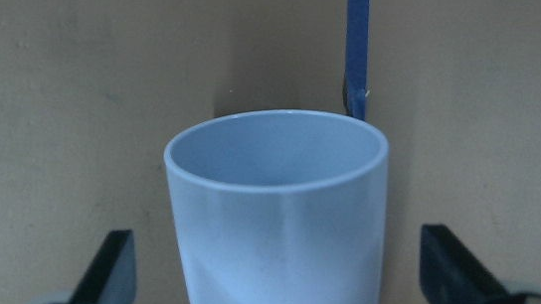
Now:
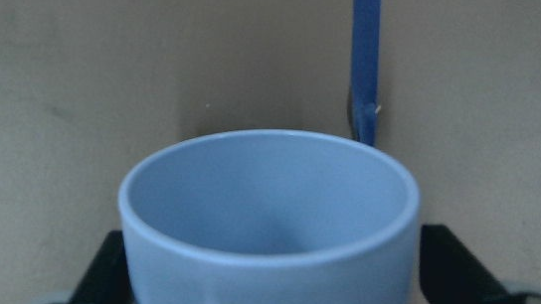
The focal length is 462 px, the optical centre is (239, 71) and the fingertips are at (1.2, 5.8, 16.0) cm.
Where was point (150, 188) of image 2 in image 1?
[186, 151]
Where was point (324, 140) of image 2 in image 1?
[320, 116]
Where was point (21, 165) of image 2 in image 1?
[79, 140]
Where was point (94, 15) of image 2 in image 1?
[141, 18]
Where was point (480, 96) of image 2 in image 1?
[449, 83]
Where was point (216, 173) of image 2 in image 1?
[238, 145]
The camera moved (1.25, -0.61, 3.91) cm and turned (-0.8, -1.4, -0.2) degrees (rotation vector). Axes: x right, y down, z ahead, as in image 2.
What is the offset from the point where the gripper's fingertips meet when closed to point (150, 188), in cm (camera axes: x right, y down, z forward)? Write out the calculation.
In image 1: (186, 151)
Lens distortion: small
Without the rotation = (186, 151) rotated by (0.8, 1.4, 0.2) degrees = (197, 144)
Disparity in x = 197 − 150 = 47 px
Pixels from centre = 197 − 239 = -42 px
Depth = (focal length × move right − pixels from centre × move ahead) ÷ disparity = (462 × 1.25 − (-42) × 3.91) ÷ 47 = (577.5 − (-164.22)) ÷ 47 = 741.72 ÷ 47 = 15.8 cm
Right of the camera = (x − centre x) × depth ÷ focal length = (150 − 239) × 15.8 ÷ 462 = -3.0 cm
Down from the camera = (y − centre y) × depth ÷ focal length = (188 − 71) × 15.8 ÷ 462 = 4.0 cm
Offset = (right, down, depth) − fingertips = (-3.0, 4.0, 15.8) − (1.2, 5.8, 16.0) = (-4.2, -1.8, -0.2) cm
Would the fingertips close on that exact spot? no
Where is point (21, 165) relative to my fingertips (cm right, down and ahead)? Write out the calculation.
In image 1: (79, 140)
Lens distortion: small
Without the rotation = (79, 140) rotated by (0.8, 1.4, 0.2) degrees = (92, 132)
Disparity in x = 92 − 21 = 71 px
Pixels from centre = 92 − 239 = -147 px
Depth = (focal length × move right − pixels from centre × move ahead) ÷ disparity = (462 × 1.25 − (-147) × 3.91) ÷ 71 = (577.5 − (-574.77)) ÷ 71 = 1152.27 ÷ 71 = 16.2 cm
Right of the camera = (x − centre x) × depth ÷ focal length = (21 − 239) × 16.2 ÷ 462 = -7.6 cm
Down from the camera = (y − centre y) × depth ÷ focal length = (165 − 71) × 16.2 ÷ 462 = 3.3 cm
Offset = (right, down, depth) − fingertips = (-7.6, 3.3, 16.2) − (1.2, 5.8, 16.0) = (-8.8, -2.5, 0.2) cm
Would the fingertips close on that exact spot? no
